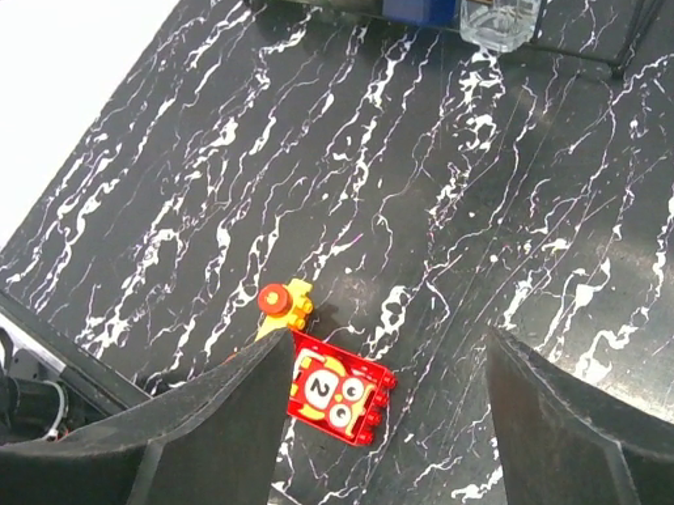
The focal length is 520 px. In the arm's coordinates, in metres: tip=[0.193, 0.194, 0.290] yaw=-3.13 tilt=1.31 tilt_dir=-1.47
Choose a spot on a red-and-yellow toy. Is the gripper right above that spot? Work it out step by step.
Red-and-yellow toy: at (338, 389)
Going straight down, the gripper lands at: (509, 444)
Offset right in the image ~ -0.130 m
Offset up in the image ~ 0.044 m
Image right, in the arm's axes = (cos(yaw), sin(yaw)) = (cos(-3.13), sin(-3.13)) = (-1.000, -0.012)
Image up, in the arm's axes = (-sin(yaw), cos(yaw)) = (0.012, -1.000)
Move = offset right * image right + offset up * image up = -0.130 * (-1.000, -0.012) + 0.044 * (0.012, -1.000) = (0.131, -0.042) m
Goal = tip + move = (0.193, 0.194) + (0.131, -0.042) = (0.324, 0.152) m
Length of the move = sqrt(0.131**2 + (-0.042)**2) = 0.138 m
Lined up (within 0.02 m)? 0.138 >= 0.02, so no
